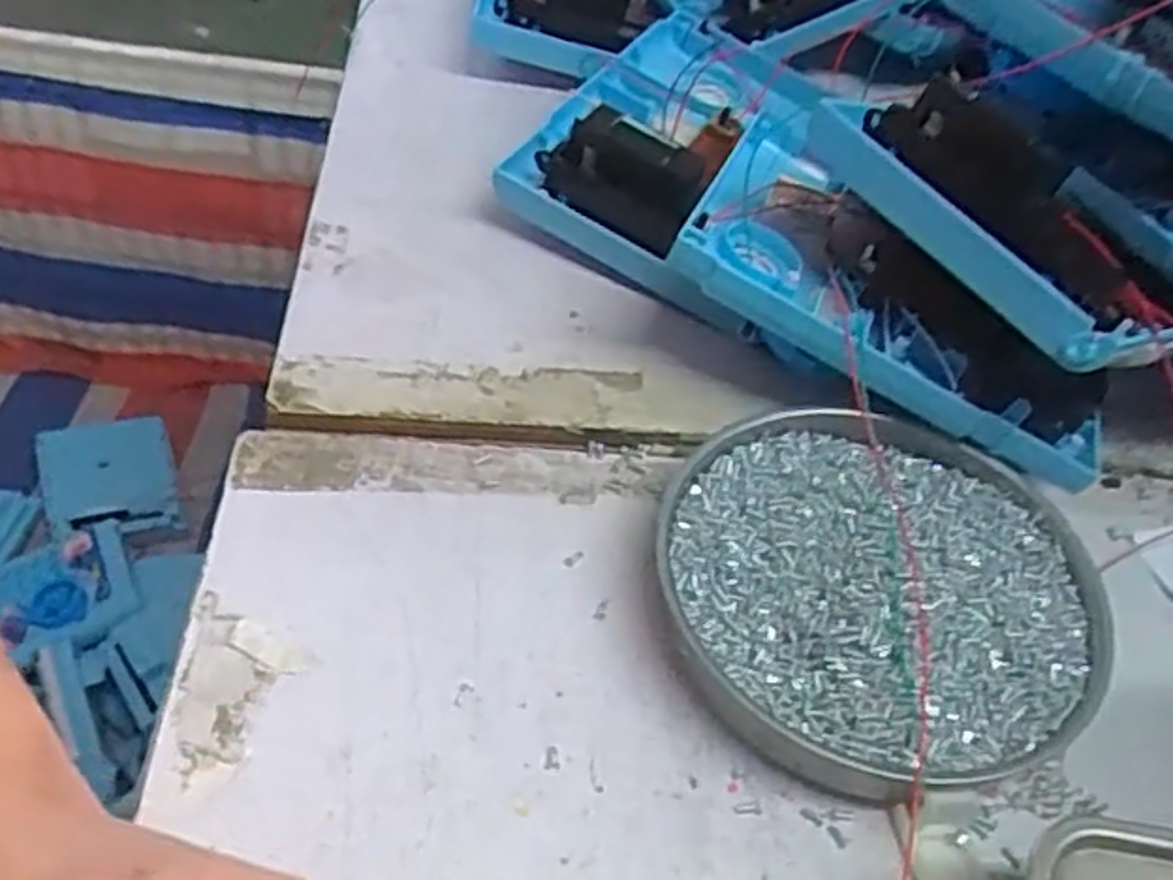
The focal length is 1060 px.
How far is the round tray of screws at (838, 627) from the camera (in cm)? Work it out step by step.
Opposite edges: (663, 601), (1109, 601)
True size ~ 14.1 cm
Size in pixels = 1109 - 663 = 446 px
Distance from the camera = focal length * true size / size in pixels = 1060 * 14.1 / 446 = 33.5 cm
